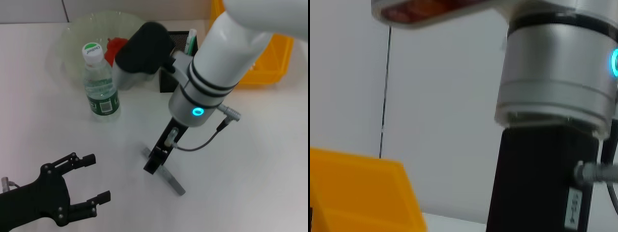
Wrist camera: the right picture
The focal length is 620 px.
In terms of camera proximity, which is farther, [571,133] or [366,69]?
[366,69]

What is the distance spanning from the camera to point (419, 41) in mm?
952

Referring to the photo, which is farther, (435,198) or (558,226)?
(435,198)

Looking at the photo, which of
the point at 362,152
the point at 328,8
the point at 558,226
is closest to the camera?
the point at 558,226

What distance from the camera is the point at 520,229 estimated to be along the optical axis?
29.6cm

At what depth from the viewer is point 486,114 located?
921 millimetres

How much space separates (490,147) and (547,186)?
0.623 m

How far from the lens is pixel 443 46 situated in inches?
36.99

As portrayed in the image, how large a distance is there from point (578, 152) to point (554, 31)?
2.37 inches

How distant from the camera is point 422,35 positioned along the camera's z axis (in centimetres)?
95.0

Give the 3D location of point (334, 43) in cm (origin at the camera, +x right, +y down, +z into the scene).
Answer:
(-17.5, -9.8, 83.9)

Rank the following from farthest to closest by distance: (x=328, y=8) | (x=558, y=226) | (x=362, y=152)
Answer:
(x=362, y=152) > (x=328, y=8) > (x=558, y=226)

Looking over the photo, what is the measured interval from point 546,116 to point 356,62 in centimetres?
62.6

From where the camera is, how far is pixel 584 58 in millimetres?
307

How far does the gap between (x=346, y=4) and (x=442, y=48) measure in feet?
0.531

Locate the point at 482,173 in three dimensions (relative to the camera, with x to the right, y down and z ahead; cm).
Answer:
(2.8, 8.6, 92.4)

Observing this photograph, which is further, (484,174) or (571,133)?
(484,174)

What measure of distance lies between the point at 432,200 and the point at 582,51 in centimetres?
67.3

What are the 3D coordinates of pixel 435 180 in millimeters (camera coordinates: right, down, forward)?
(-44, 100, 949)

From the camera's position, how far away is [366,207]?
1.986 ft

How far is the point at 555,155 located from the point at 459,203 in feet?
2.136

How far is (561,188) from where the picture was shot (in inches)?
11.64

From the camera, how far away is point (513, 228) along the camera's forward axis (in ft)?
0.979
